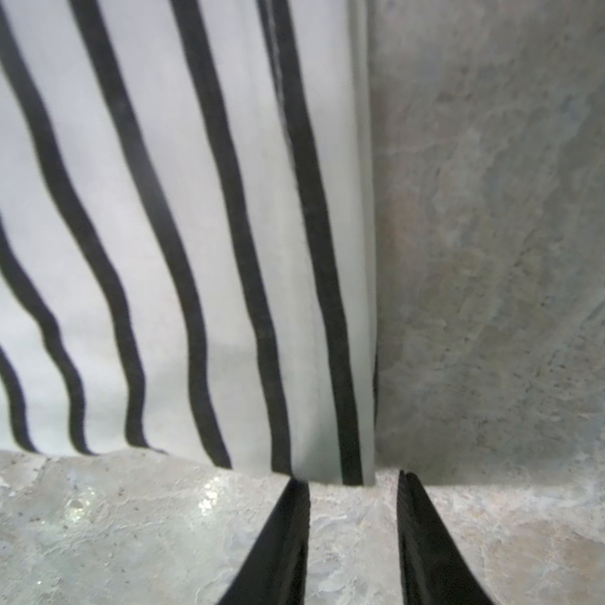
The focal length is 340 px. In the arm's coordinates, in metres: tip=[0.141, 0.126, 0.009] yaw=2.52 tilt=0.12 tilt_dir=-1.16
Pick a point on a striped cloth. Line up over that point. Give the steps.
Striped cloth: at (114, 250)
Going straight down, the gripper lands at: (347, 478)
Error right in the image ≈ -0.050 m
Error up in the image ≈ 0.064 m
Image right, in the arm's axes = (cos(yaw), sin(yaw)) = (cos(2.52), sin(2.52)) = (-0.813, 0.582)
Image up, in the arm's axes = (-sin(yaw), cos(yaw)) = (-0.582, -0.813)
Move = error right × image right + error up × image up = -0.050 × (-0.813, 0.582) + 0.064 × (-0.582, -0.813) = (0.003, -0.081) m
New position = tip + move = (0.141, 0.126) + (0.003, -0.081) = (0.144, 0.045) m
Distance to move = √(0.003² + (-0.081)²) = 0.081 m
Lined up to begin with (within 0.02 m)? 0.081 ≥ 0.02, so no
